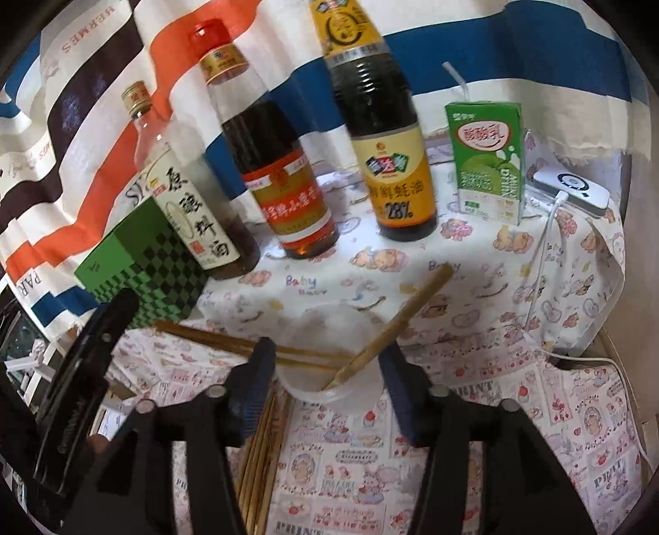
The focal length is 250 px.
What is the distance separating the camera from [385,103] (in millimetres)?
140

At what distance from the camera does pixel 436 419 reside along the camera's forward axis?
6.6 cm

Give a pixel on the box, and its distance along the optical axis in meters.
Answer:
[136,264], 0.200 meters

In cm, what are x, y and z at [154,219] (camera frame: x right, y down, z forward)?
(-19.3, -6.6, 22.7)

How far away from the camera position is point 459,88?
0.155 m

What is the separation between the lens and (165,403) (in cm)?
35.0

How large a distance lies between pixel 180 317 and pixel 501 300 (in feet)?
1.190

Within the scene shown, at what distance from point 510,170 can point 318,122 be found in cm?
16.8

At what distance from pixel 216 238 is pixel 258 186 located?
78mm

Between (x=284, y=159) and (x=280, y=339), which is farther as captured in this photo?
(x=280, y=339)

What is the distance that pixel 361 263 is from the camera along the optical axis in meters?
0.219

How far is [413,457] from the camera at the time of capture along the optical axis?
194mm

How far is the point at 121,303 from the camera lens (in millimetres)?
113

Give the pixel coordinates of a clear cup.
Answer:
(330, 329)

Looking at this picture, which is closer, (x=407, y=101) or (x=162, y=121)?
(x=407, y=101)

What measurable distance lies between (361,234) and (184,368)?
39.7cm

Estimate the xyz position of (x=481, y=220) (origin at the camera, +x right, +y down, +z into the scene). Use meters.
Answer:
(0.141, -0.052, 0.196)

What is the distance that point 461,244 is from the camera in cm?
19.3

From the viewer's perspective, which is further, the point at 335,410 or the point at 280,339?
the point at 280,339
